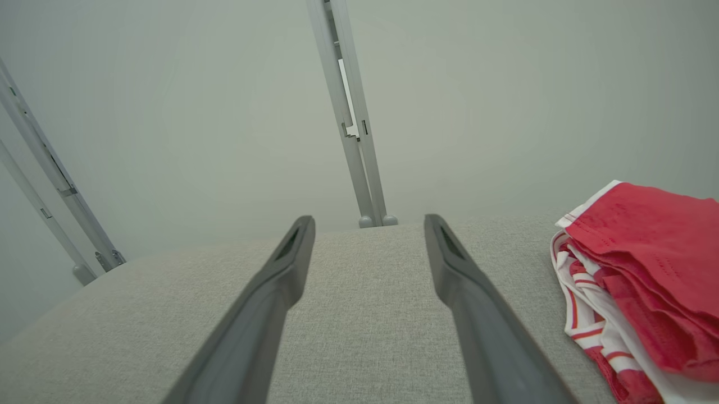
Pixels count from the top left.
[request] Tell me the distance from the viewpoint to the spot at column 345, row 140. I need it in cm. Answer in a sentence.
[reply] Relative to the camera, the spot at column 345, row 140 sits at a depth of 71.3 cm.
[request] camera-to-spot at column 394, row 204 minus camera-to-spot at column 519, row 104? I need it in cm. Answer in a sentence.
[reply] The distance from the camera to the spot at column 394, row 204 minus the distance to the spot at column 519, row 104 comes out to 15.9 cm.
[request] Determine whether the spot at column 350, row 286 is located at a distance greater than 50 cm from the camera.
[reply] No.
[request] The spot at column 563, row 78 — depth? I need it in cm. Answer in a sentence.
[reply] The distance from the camera to the spot at column 563, row 78 comes out to 56.3 cm.
[request] distance camera the spot at column 517, row 215
I need it in cm. Answer in a sentence.
[reply] The spot at column 517, row 215 lies at roughly 41.1 cm from the camera.
